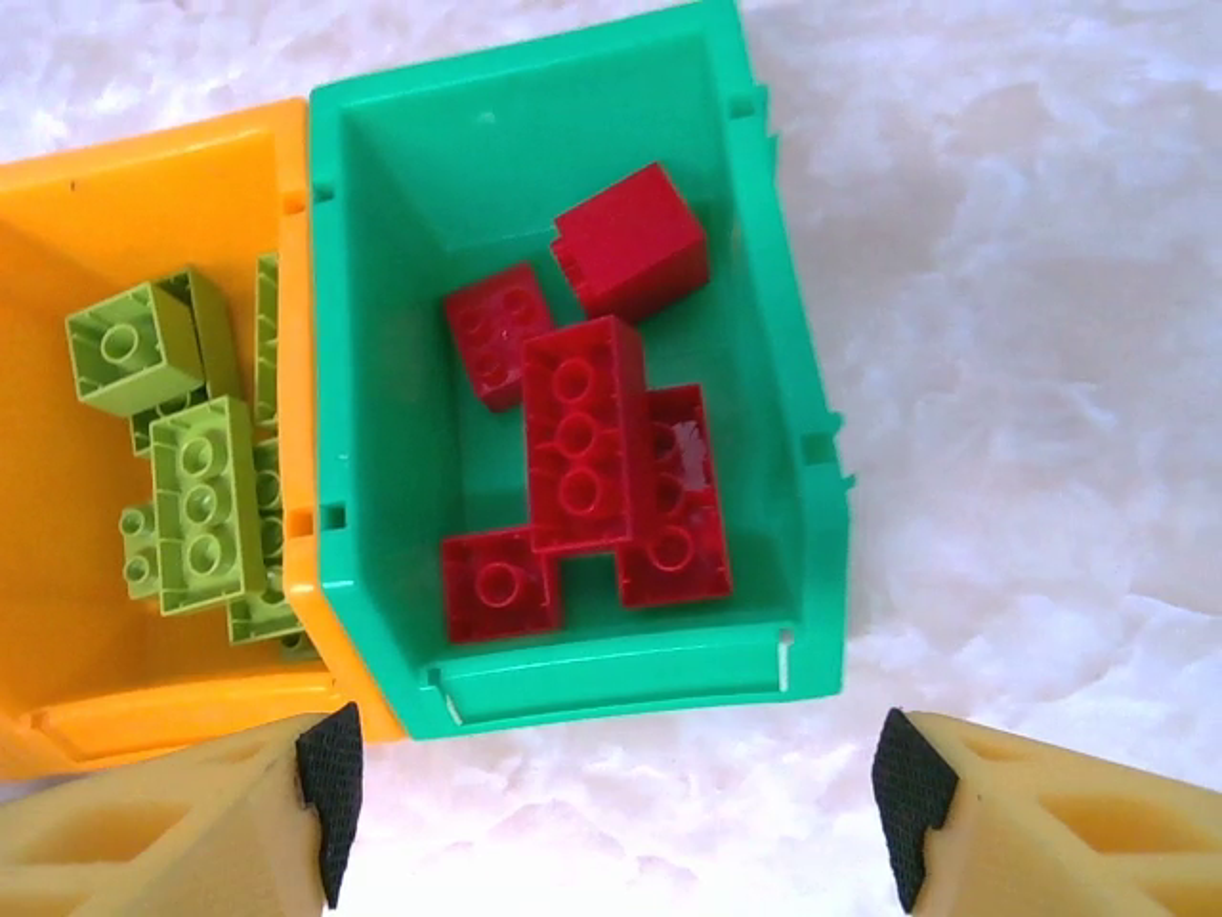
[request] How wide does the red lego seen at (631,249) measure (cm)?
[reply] 4.3
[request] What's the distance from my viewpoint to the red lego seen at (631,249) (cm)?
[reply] 23.1
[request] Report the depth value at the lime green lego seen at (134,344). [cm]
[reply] 23.8
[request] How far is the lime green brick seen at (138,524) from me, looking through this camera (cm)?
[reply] 25.2
